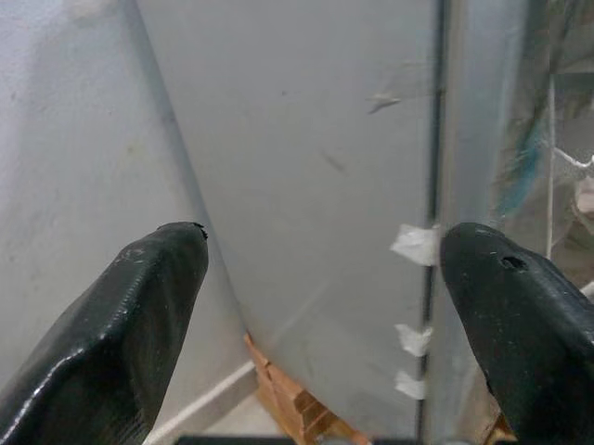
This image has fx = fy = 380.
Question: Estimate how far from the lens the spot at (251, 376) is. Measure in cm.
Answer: ~90.7 cm.

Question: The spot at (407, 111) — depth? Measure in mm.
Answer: ~249 mm.

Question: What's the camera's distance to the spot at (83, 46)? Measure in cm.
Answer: ~51.3 cm.

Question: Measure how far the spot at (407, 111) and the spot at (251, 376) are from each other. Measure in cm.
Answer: ~82.1 cm.

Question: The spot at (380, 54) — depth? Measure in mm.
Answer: ~245 mm.

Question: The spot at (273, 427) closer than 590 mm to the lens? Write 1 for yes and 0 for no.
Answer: 0

